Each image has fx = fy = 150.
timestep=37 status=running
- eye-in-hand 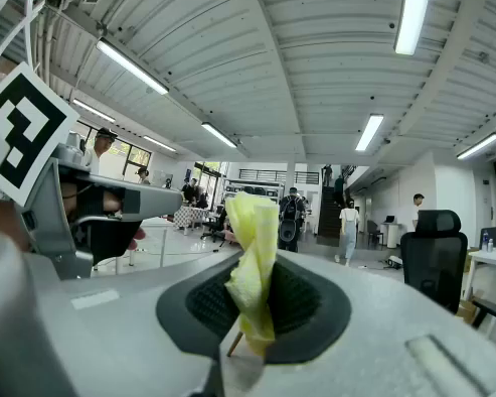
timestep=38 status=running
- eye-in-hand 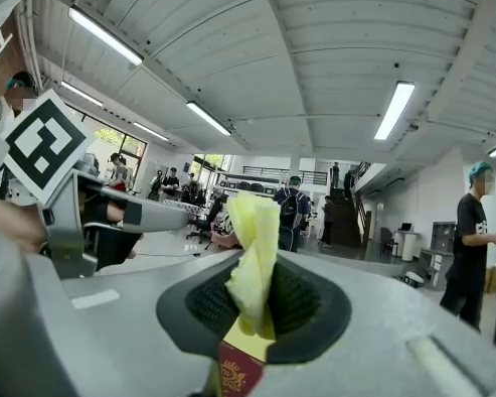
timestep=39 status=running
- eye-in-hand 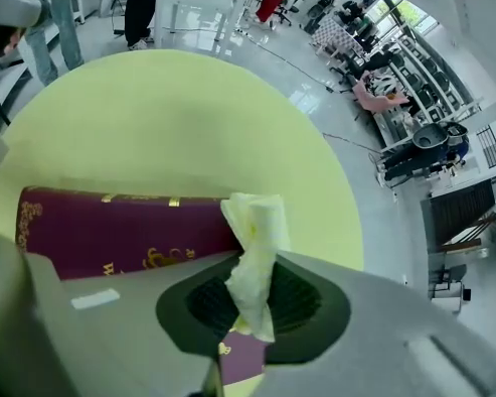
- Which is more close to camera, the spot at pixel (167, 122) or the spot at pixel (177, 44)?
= spot at pixel (167, 122)
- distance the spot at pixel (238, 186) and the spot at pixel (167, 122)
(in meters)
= 0.11
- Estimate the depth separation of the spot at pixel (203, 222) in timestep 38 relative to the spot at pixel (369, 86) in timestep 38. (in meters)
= 2.25
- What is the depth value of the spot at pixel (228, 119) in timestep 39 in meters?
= 0.18
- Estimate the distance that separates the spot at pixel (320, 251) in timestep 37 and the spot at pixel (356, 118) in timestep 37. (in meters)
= 3.32
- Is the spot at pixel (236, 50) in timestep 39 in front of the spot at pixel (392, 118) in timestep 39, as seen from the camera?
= yes
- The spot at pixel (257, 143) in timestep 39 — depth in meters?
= 0.19
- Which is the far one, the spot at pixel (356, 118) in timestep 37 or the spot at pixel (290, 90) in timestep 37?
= spot at pixel (356, 118) in timestep 37
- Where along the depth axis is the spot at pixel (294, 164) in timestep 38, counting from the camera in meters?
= 3.66
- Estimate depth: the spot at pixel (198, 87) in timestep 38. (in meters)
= 2.10
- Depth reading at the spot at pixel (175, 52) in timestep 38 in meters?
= 1.39
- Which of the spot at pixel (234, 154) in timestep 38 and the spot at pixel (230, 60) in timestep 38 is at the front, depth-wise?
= spot at pixel (230, 60) in timestep 38
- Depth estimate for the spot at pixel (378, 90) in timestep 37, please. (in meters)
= 1.32
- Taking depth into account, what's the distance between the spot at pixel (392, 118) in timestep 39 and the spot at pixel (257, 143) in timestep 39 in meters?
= 3.69
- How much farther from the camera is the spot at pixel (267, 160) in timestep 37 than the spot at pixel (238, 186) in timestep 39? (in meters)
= 4.40
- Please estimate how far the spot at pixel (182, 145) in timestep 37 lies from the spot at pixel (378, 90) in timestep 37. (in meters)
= 5.10
